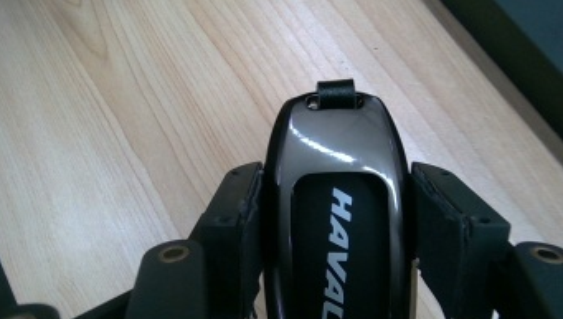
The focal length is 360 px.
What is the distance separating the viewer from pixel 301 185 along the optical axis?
0.082 metres

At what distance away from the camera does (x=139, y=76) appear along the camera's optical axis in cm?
20.4

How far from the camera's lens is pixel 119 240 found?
18.7 centimetres

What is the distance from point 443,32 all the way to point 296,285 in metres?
0.155

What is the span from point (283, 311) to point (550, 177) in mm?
145

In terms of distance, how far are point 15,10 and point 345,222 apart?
0.251m

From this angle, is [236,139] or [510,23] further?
[236,139]

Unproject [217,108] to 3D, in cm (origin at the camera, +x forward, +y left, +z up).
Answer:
(19.2, 3.3, 2.7)

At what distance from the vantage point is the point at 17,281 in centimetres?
19.2

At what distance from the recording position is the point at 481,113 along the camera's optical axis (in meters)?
0.166

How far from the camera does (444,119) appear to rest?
0.168 m

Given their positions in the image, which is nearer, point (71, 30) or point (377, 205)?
point (377, 205)

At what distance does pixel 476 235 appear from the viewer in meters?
0.064

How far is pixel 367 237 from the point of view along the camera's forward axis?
8.0cm

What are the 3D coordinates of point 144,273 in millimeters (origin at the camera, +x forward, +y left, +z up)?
(62, 23, -19)

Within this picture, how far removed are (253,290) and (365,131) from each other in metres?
0.044

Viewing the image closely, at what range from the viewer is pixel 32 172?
0.204 m

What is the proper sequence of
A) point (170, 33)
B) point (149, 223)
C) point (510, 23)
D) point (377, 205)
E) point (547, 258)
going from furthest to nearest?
1. point (170, 33)
2. point (149, 223)
3. point (510, 23)
4. point (377, 205)
5. point (547, 258)

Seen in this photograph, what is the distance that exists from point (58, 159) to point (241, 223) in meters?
0.174

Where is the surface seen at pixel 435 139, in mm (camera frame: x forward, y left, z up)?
(168, -74, 10)

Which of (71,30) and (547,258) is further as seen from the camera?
(71,30)

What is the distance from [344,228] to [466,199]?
27 mm

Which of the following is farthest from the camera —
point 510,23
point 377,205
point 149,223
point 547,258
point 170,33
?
point 170,33
